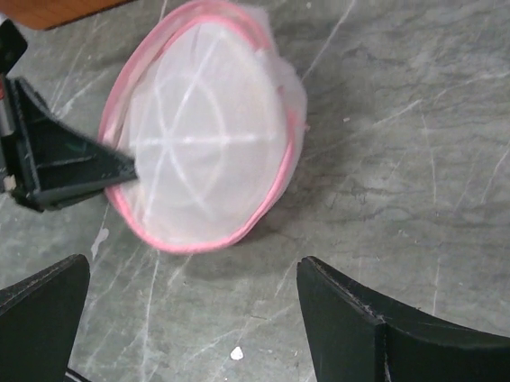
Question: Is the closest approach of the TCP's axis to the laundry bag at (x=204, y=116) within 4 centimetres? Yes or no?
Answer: Yes.

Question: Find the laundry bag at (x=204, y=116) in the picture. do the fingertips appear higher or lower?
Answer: Lower.

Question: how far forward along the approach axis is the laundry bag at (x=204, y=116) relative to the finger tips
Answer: 0.122 metres.

